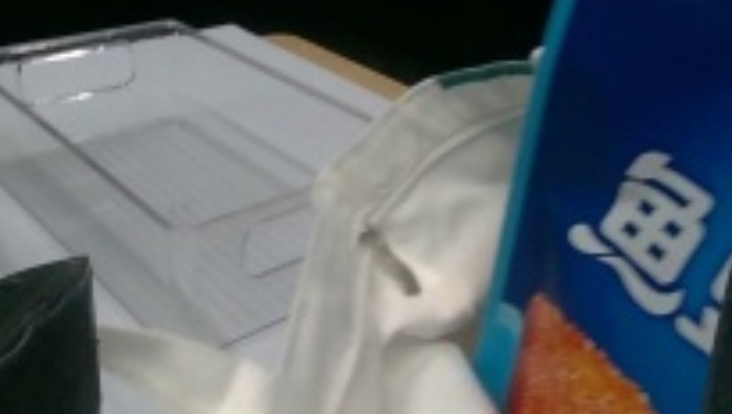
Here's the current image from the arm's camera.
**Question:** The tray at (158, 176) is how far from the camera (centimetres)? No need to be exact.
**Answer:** 53

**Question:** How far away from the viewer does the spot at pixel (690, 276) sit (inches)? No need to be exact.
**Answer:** 8

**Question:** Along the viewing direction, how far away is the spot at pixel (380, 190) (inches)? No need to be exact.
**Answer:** 12

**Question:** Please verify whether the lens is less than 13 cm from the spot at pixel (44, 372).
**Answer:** Yes.

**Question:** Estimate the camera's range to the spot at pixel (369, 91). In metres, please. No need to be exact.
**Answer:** 0.70

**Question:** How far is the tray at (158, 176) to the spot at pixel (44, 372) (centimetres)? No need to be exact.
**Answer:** 46

